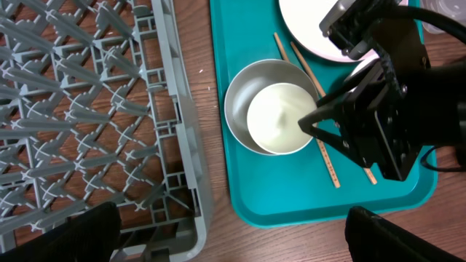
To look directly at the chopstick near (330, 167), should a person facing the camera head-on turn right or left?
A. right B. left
B.
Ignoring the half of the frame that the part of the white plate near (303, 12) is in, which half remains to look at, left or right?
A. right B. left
B.
